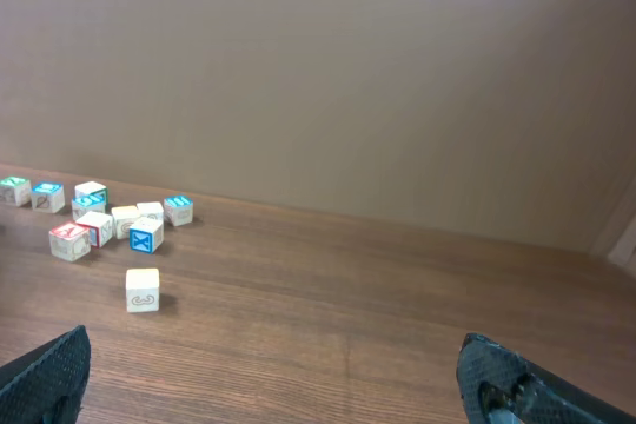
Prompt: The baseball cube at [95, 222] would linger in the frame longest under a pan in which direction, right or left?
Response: Left

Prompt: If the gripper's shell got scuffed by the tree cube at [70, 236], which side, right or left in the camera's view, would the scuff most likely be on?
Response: Left

